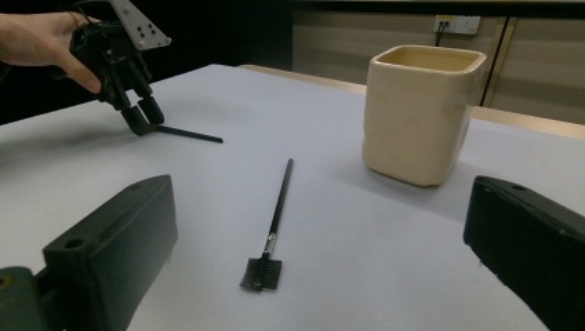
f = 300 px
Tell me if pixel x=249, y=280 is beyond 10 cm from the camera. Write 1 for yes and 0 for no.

1

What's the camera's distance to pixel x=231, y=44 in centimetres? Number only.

112.9

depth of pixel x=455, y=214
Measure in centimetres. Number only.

24.9

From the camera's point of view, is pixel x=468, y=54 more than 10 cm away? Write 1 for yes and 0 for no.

1

